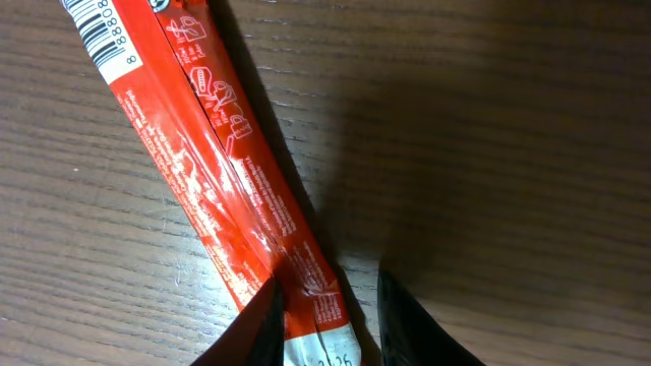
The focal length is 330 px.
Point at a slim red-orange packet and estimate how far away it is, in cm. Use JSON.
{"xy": [153, 42], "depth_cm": 7.6}
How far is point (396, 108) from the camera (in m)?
0.08
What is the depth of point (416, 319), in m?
0.07
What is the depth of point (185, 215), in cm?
9.7
